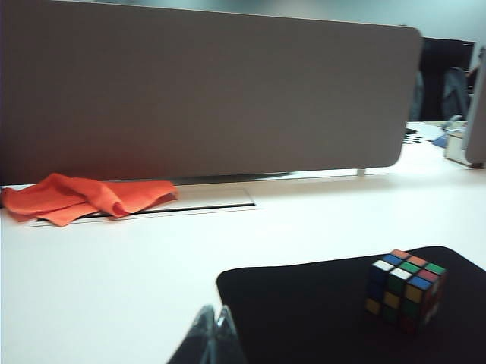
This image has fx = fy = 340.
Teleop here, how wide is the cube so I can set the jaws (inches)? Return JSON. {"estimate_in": 3.1}
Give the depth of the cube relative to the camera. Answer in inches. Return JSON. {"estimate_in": 13.6}
